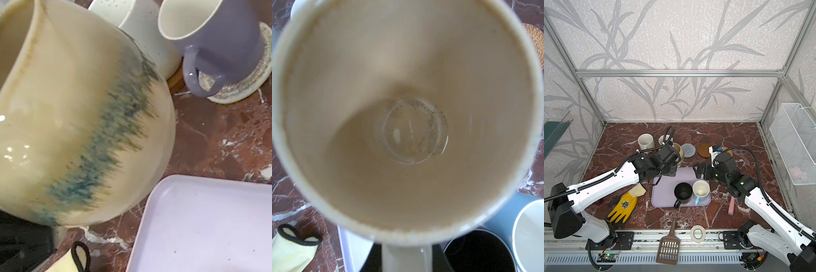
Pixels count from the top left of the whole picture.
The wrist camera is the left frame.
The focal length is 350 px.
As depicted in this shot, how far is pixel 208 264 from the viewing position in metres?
0.33

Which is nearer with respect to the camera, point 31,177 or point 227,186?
point 31,177

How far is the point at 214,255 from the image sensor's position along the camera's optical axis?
32.5 centimetres

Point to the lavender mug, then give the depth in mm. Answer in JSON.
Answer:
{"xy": [214, 28], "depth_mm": 330}

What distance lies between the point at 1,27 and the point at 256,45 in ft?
0.80

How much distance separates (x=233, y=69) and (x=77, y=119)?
0.25 meters

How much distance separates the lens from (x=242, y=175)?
340mm

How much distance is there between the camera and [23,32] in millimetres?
214

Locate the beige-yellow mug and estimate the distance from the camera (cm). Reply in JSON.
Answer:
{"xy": [54, 108], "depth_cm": 15.3}

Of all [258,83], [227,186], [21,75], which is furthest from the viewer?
[258,83]

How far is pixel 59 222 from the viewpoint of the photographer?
0.18 metres

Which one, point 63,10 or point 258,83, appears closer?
point 63,10

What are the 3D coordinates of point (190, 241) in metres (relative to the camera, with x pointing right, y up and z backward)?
(0.055, -0.102, -0.353)

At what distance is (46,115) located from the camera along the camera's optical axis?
152 millimetres

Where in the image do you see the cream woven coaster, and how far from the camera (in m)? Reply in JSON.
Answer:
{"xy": [252, 81], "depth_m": 0.371}

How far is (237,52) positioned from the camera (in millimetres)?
352

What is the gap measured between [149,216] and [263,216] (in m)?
0.14

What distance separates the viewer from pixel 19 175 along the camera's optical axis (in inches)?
6.23

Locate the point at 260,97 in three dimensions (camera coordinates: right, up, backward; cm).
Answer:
(13.4, 4.0, -36.2)

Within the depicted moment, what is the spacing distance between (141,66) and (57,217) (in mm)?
75
